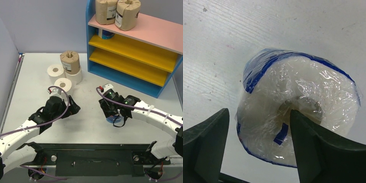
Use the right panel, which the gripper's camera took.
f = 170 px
In 3D, how far are the fingertips from the blue-and-white wrapped paper towel roll at (300,95), in m? Answer in JSON.
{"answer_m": 0.041}

